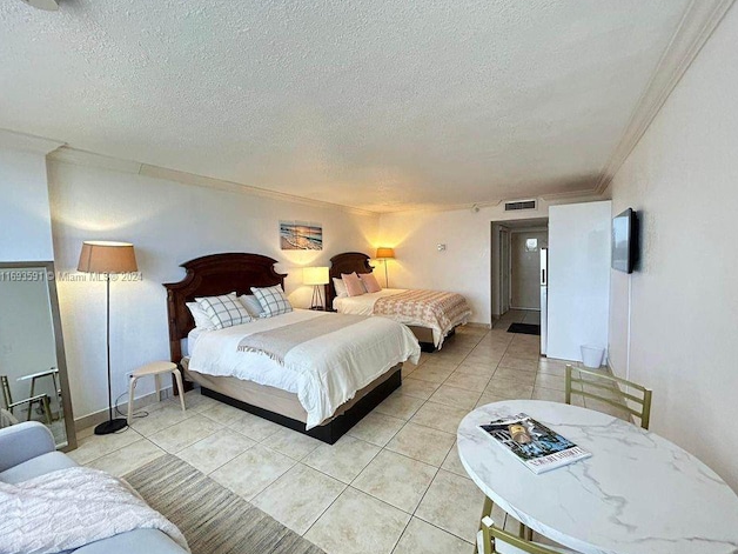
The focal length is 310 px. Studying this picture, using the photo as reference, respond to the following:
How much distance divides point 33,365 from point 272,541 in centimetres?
239

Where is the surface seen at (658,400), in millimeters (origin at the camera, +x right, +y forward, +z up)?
(1840, 1987, -784)

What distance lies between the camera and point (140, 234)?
314cm

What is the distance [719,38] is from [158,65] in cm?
254

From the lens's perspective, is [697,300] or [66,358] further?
[66,358]

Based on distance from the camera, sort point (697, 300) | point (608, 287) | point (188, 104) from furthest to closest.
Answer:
1. point (608, 287)
2. point (188, 104)
3. point (697, 300)

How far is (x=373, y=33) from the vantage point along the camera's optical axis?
1.35 m

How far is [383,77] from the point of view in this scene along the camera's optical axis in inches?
66.2

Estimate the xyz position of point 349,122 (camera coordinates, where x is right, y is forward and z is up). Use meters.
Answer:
(-0.14, 2.23, 1.11)

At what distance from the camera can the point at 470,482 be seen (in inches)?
79.8

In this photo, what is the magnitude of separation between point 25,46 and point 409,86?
1826mm

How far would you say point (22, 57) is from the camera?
1.45 metres

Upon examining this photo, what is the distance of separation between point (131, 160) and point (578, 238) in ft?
17.1

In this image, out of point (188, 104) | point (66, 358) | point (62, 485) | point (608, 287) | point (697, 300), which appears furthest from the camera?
point (608, 287)

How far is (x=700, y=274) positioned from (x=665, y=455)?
0.89 meters

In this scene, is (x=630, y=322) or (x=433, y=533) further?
(x=630, y=322)

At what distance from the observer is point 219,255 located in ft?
12.4

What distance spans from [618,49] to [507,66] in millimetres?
510

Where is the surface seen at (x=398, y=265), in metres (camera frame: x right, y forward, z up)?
(0.68, 7.04, 0.27)

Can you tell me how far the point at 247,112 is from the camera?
6.71ft

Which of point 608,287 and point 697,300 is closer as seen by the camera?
point 697,300

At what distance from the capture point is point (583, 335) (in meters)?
4.15

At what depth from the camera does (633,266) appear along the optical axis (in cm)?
259
